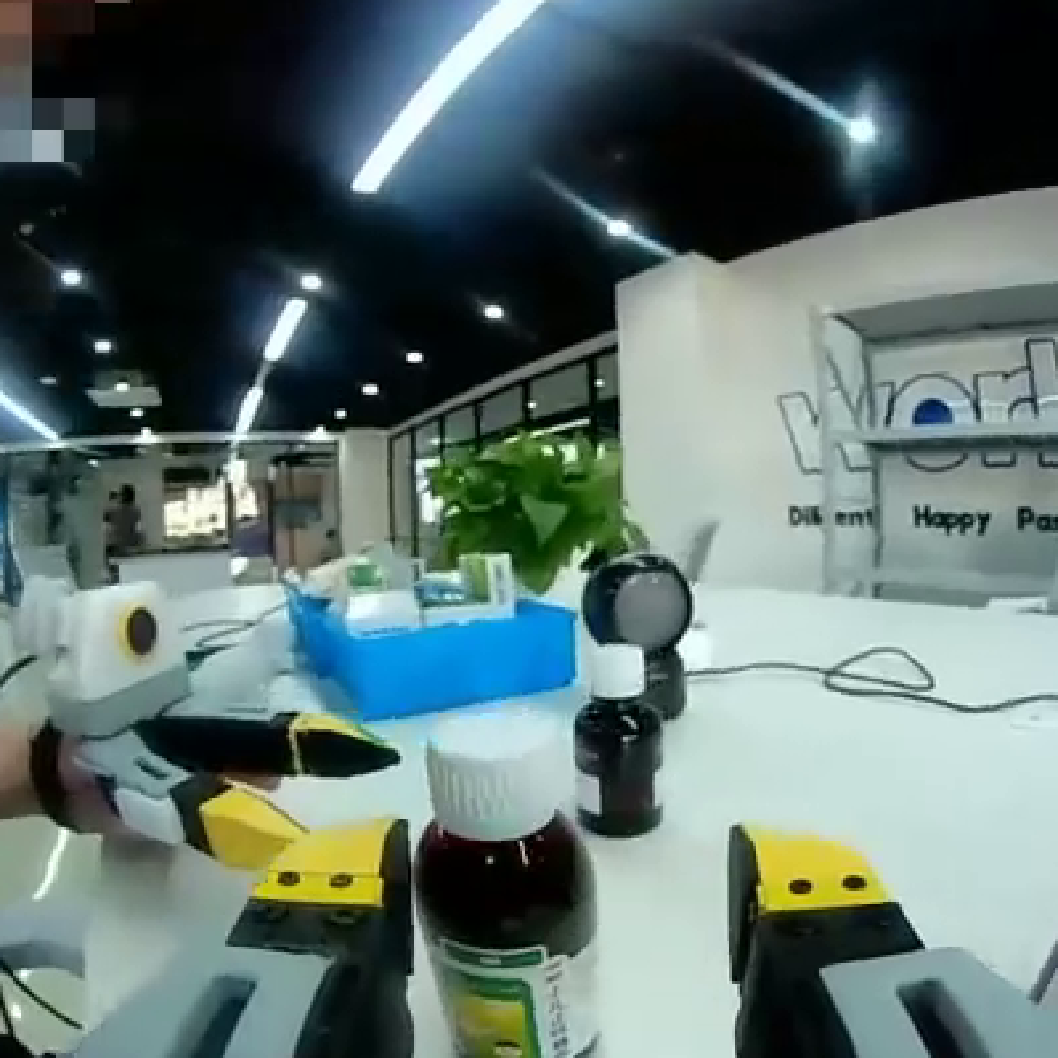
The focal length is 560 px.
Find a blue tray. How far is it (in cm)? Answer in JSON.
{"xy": [433, 669], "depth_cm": 47.3}
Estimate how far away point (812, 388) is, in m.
2.752
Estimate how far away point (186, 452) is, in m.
5.032
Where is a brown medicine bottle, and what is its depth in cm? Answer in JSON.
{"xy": [502, 873], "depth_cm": 10.9}
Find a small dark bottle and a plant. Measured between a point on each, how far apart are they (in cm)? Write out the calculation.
Small dark bottle: pixel (621, 735), depth ≈ 27.2 cm
Plant: pixel (539, 497), depth ≈ 80.6 cm
Gap across the image ≈ 19.8 cm
Depth gap = 80.6 − 27.2 = 53.4 cm
Distance = √(gap across the image² + depth gap²) = √(19.8² + 53.4²) = 57.0 cm
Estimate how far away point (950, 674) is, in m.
0.492
